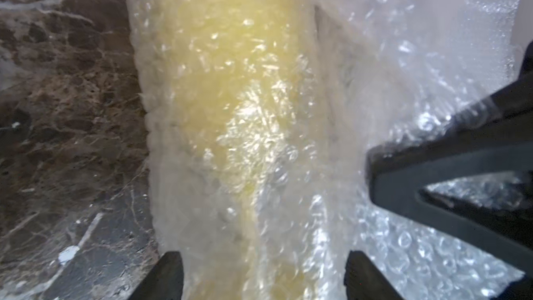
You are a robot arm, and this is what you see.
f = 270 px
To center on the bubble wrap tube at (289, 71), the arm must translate right.
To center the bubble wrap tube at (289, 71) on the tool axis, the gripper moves 12 millimeters to the right and 49 millimeters up.
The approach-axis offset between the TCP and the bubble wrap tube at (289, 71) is 58 millimeters.
